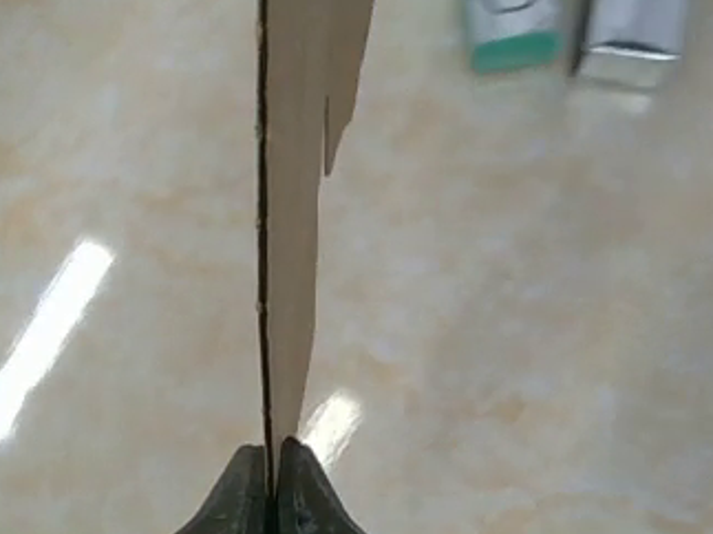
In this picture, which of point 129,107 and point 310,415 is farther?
point 129,107

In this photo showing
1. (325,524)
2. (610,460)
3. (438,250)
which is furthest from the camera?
(438,250)

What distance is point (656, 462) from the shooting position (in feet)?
1.56

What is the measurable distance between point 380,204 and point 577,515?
20.8cm

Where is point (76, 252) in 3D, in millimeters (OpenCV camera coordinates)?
(-173, -9, 527)

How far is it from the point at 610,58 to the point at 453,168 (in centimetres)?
10.2

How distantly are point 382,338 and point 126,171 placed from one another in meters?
0.19

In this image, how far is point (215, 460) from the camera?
0.49m

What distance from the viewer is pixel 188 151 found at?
1.752ft

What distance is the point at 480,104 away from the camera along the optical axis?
0.52 meters

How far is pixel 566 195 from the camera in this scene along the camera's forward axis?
509 mm

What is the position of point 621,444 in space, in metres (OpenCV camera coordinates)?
(0.145, 0.098, 0.478)

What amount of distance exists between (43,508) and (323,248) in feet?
0.75

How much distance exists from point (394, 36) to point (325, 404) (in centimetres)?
22.6

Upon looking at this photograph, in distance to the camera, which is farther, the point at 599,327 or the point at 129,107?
the point at 129,107

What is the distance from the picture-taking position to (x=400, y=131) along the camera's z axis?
0.53 metres

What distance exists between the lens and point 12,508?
0.50 metres

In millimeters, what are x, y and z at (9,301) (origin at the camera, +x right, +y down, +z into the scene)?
(-216, 21, 525)

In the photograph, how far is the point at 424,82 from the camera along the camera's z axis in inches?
20.87

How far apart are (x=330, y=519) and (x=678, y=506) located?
1.369 feet

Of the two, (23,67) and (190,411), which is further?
(23,67)

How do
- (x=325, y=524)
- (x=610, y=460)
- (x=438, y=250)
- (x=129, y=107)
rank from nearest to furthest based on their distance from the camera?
(x=325, y=524)
(x=610, y=460)
(x=438, y=250)
(x=129, y=107)

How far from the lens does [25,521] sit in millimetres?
496
